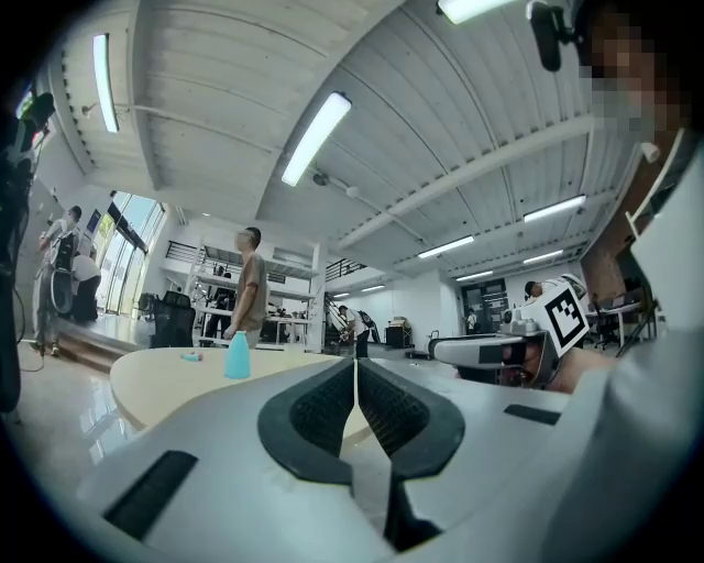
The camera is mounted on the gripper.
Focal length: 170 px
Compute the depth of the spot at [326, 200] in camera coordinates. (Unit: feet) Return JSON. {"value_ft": 8.5}
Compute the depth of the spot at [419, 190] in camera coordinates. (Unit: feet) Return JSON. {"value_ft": 7.3}
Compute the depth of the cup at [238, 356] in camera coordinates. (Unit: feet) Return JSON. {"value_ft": 1.3}
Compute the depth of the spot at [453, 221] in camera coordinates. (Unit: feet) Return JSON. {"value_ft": 9.4}
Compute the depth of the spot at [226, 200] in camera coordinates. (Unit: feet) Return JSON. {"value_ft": 7.8}
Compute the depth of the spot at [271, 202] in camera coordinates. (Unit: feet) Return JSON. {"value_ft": 8.4}
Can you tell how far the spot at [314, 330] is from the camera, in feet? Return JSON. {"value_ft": 9.4}
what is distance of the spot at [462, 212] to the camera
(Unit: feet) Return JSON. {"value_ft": 8.5}
